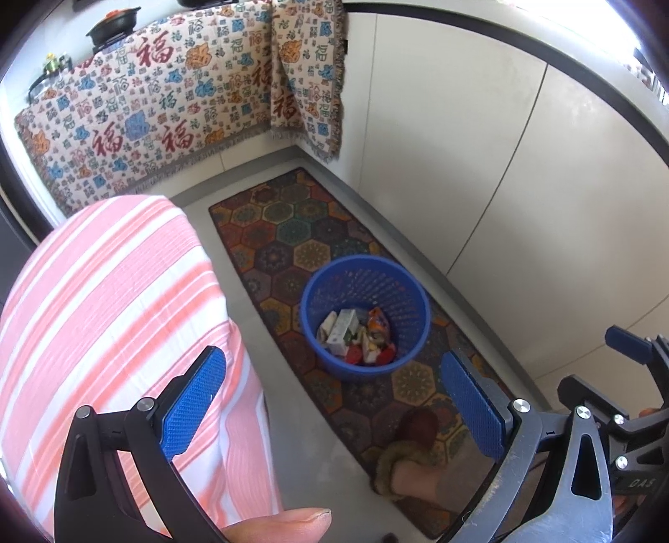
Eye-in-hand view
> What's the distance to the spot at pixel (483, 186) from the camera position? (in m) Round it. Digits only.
0.46
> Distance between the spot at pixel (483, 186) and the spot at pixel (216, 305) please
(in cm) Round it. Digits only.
53
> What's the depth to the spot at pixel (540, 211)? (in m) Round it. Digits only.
0.36
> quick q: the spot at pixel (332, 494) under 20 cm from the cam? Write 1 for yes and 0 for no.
0
